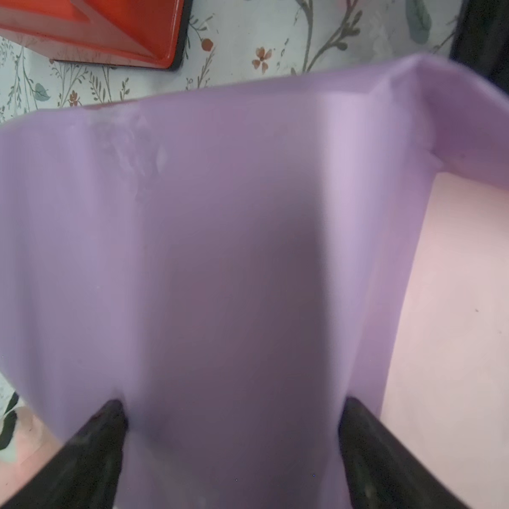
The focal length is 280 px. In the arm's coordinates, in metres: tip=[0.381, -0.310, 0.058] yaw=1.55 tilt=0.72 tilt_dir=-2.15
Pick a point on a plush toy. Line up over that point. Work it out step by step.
Plush toy: at (18, 446)
Where the gripper would land: (301, 352)
Offset right in the image ≈ -0.210 m
Offset up in the image ≈ -0.108 m
Image right, in the arm's axes = (cos(yaw), sin(yaw)) = (cos(1.55), sin(1.55)) = (0.021, 1.000)
Image up, in the arm's axes = (-sin(yaw), cos(yaw)) = (-1.000, 0.021)
Move = offset right × image right + offset up × image up = -0.210 × (0.021, 1.000) + (-0.108) × (-1.000, 0.021) = (0.104, -0.212) m
Goal = tip + move = (0.381, -0.310) + (0.104, -0.212) = (0.485, -0.522) m
Distance to move = √(0.104² + (-0.212)²) = 0.236 m
Already lined up (within 0.02 m)? 0.236 ≥ 0.02, so no
